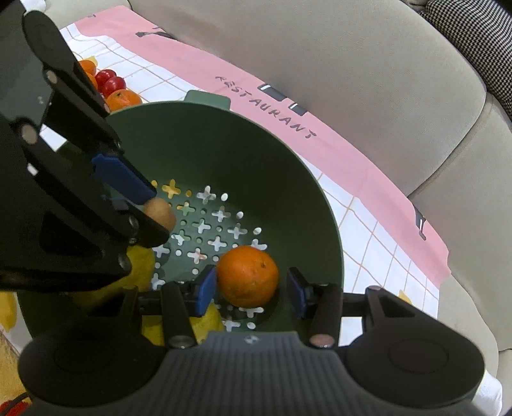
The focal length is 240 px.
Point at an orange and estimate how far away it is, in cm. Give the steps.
Pixel: (248, 273)
Edges: (247, 245), (247, 308)
Apparent span = 308 - 245 = 63 px
Actual span: about 3.7 cm
Depth = focal length * actual span / apparent span = 240 * 3.7 / 63 = 14.1 cm
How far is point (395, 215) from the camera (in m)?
0.301
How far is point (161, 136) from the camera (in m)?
0.162
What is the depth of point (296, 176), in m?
0.162
